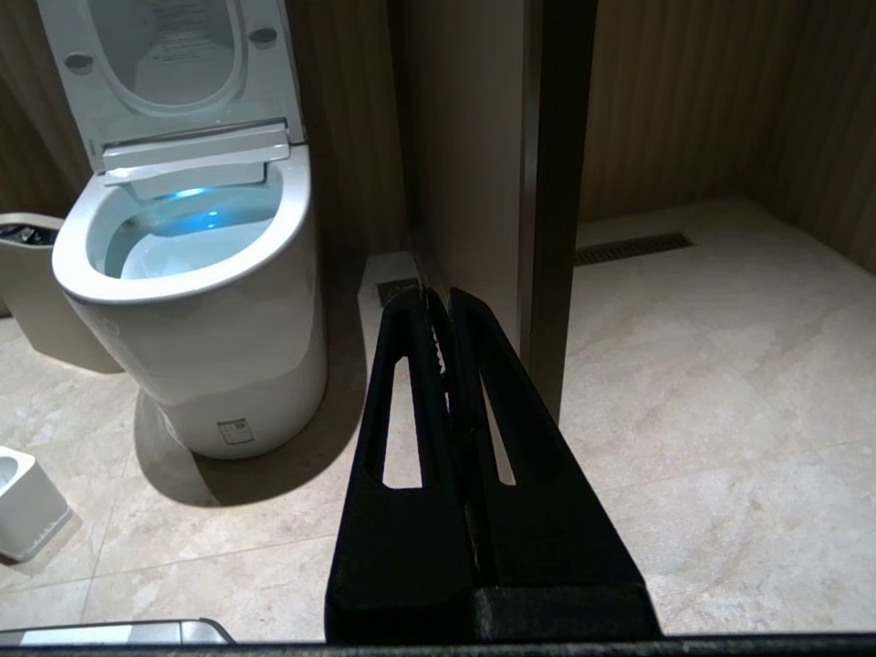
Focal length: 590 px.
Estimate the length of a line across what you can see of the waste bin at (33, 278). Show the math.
Real span: about 33.4 cm
Edges: (7, 214), (66, 361)
Span in the image = sqrt((66 - 7)^2 + (361 - 214)^2) = 158 px
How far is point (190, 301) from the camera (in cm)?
72.2
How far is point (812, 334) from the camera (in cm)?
108.1
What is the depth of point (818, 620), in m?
0.70
